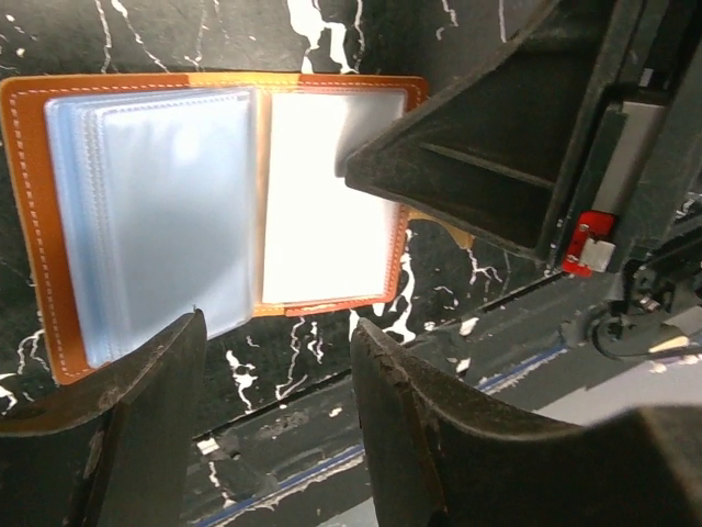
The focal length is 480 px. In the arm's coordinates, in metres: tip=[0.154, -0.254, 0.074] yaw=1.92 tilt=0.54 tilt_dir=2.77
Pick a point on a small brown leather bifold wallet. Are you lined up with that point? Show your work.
Small brown leather bifold wallet: at (192, 209)
Spot straight below the gripper: (230, 256)
Offset right in the picture ≈ -0.014 m
Offset up in the picture ≈ 0.022 m
Picture right, in the arm's axes = (cos(yaw), sin(yaw)) = (cos(1.92), sin(1.92)) = (-0.342, 0.940)
Picture up, in the arm's axes = (-sin(yaw), cos(yaw)) = (-0.940, -0.342)
Move = offset right × picture right + offset up × picture up = -0.014 × (-0.342, 0.940) + 0.022 × (-0.940, -0.342) = (-0.016, -0.021) m
Goal = tip + move = (0.154, -0.254) + (-0.016, -0.021) = (0.138, -0.275) m
Length of the move = √((-0.016)² + (-0.021)²) = 0.026 m
Lined up (within 0.02 m)? 0.026 ≥ 0.02, so no
